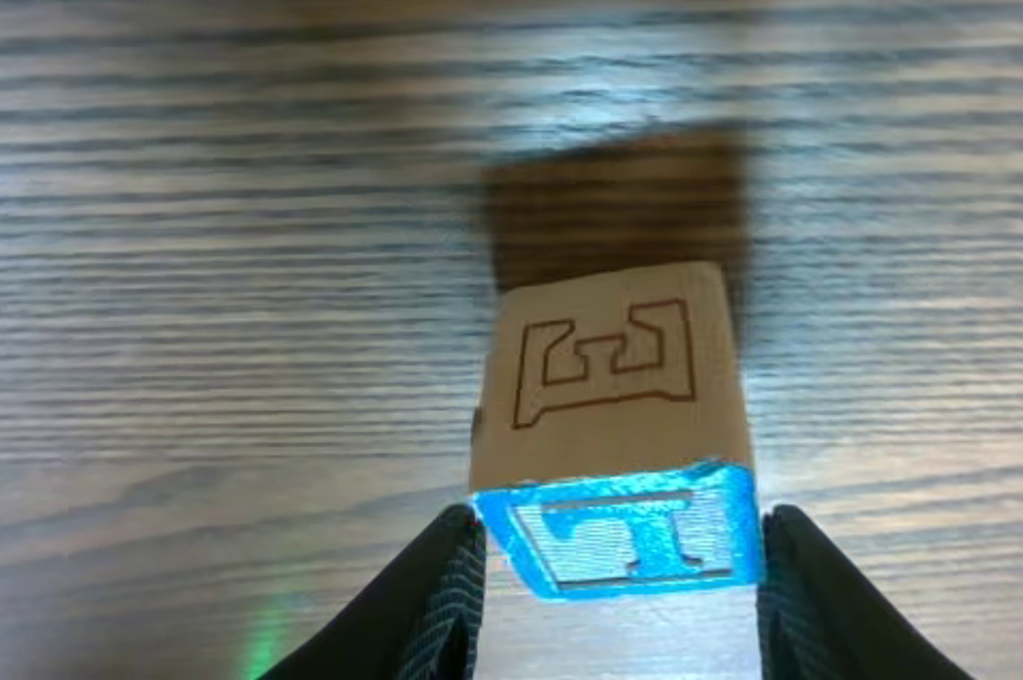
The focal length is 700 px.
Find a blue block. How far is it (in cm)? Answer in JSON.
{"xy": [649, 531], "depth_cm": 8.0}
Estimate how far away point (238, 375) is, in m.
0.11
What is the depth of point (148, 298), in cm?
9.6
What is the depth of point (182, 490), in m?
0.13
